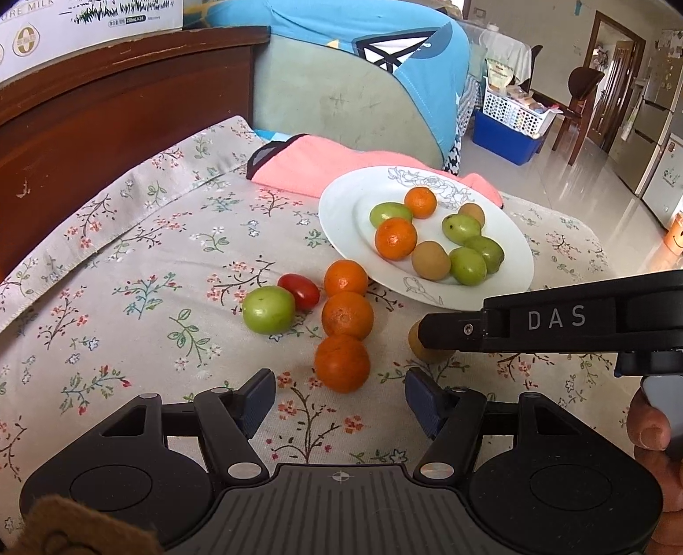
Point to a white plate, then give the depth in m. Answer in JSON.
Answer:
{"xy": [342, 212], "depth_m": 0.286}

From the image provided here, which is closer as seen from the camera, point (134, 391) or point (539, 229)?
point (134, 391)

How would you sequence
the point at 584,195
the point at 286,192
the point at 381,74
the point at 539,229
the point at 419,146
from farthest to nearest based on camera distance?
1. the point at 584,195
2. the point at 419,146
3. the point at 381,74
4. the point at 539,229
5. the point at 286,192

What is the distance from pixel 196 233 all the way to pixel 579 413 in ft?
1.117

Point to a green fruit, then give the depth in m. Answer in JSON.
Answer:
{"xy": [268, 310], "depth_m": 0.186}

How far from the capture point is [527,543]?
34mm

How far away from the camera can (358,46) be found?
1.232ft

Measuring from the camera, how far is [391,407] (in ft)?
0.569

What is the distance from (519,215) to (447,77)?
0.686ft

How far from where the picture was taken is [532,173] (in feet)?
5.053

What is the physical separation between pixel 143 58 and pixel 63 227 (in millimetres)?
179

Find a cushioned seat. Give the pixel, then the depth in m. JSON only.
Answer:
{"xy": [342, 93], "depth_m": 0.431}

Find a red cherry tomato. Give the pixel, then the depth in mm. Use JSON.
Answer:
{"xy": [300, 291], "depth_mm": 210}

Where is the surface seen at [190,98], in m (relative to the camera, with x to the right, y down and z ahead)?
(-0.187, -0.226, 0.336)

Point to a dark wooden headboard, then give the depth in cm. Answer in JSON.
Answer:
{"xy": [100, 115], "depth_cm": 22.3}

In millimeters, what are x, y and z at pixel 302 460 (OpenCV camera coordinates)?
(-20, 91, 146)

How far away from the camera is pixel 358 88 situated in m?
0.418

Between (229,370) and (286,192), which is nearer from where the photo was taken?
(229,370)

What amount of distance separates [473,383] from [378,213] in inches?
6.06

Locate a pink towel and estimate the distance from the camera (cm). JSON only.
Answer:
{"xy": [306, 163], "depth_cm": 33.9}

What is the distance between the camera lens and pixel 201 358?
0.597 feet

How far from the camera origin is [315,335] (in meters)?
0.205

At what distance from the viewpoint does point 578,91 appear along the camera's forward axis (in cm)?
163.2
